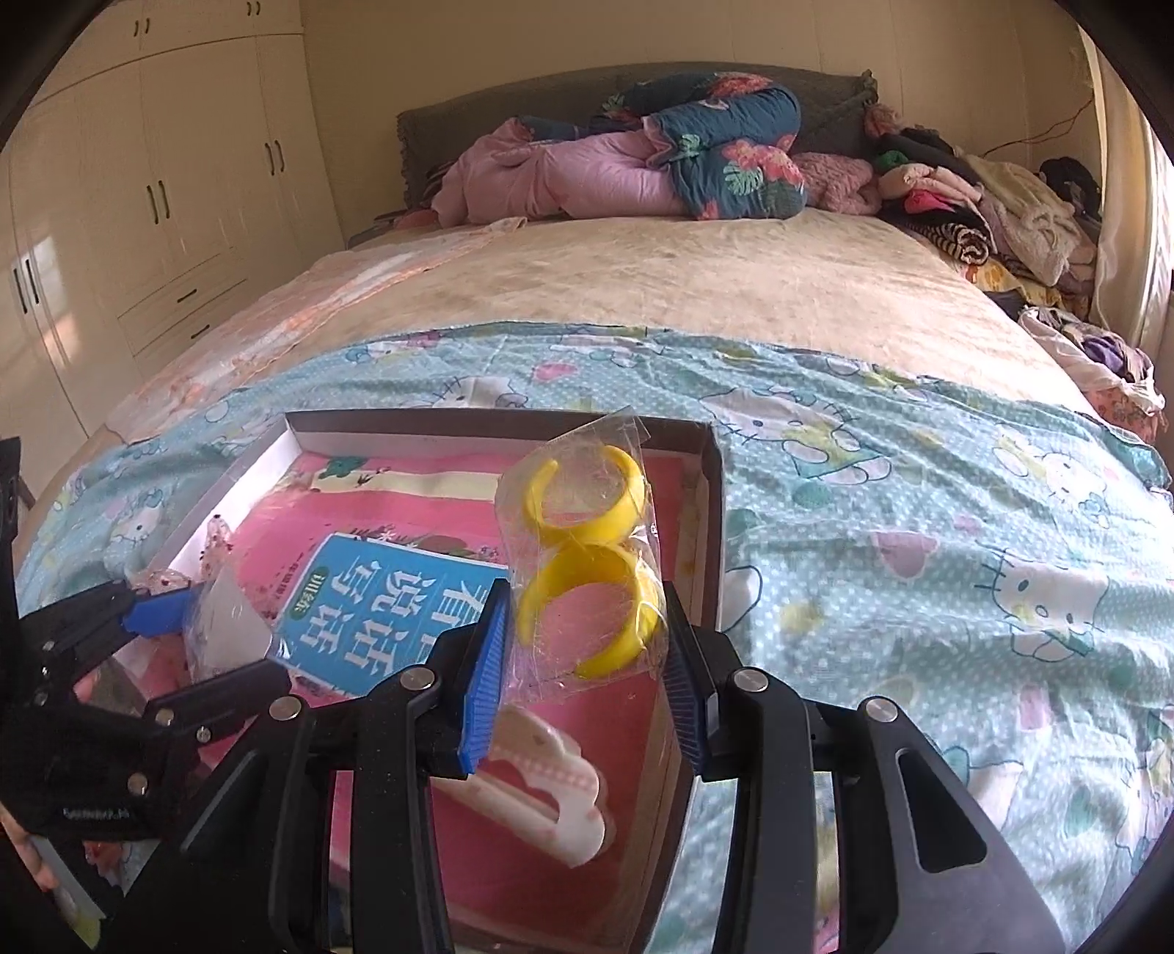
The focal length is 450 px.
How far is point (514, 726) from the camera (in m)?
0.12
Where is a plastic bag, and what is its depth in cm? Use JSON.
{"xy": [572, 508], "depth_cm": 12.2}
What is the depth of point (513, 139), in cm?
139.8
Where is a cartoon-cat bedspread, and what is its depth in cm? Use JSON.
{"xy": [955, 551], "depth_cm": 15.7}
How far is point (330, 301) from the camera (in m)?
0.67
